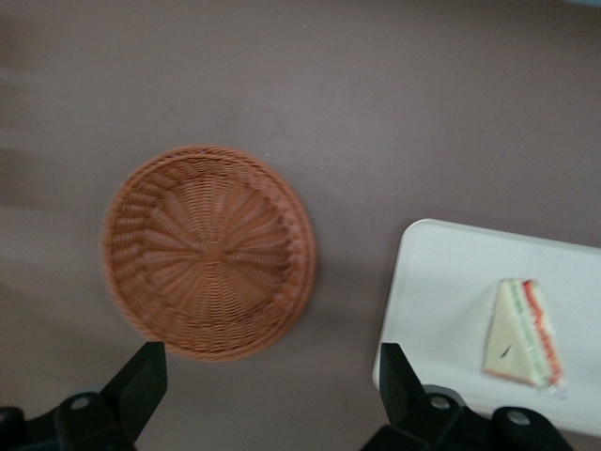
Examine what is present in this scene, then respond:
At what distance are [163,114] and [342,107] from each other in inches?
10.05

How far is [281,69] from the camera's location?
0.51 m

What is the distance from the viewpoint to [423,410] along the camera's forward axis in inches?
3.95

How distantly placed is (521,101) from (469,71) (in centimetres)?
8.2

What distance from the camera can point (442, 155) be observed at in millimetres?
505

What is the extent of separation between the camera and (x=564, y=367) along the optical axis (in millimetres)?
525

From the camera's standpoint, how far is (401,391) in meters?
0.12

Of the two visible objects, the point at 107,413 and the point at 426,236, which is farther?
the point at 426,236

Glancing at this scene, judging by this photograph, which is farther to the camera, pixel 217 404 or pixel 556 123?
pixel 217 404

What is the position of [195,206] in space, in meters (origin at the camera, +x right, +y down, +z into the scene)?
(-0.155, -0.035, 0.524)

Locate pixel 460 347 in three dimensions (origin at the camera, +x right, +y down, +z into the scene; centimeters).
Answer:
(23.1, 17.1, 53.1)

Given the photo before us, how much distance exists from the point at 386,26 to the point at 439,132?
0.526 ft

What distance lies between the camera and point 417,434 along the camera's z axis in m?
0.09

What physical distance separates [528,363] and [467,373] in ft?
0.29

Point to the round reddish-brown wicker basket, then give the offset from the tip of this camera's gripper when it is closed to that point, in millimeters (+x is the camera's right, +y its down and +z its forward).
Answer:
(207, 249), offset (-128, -25, 367)

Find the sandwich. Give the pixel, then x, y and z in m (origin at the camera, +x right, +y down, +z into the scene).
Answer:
[524,334], at (0.319, 0.149, 0.522)

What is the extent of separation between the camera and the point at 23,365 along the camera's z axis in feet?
1.89

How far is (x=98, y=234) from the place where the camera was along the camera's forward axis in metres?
0.55

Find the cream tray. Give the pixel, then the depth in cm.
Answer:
(451, 282), 52.1 cm

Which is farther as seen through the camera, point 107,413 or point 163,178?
point 163,178
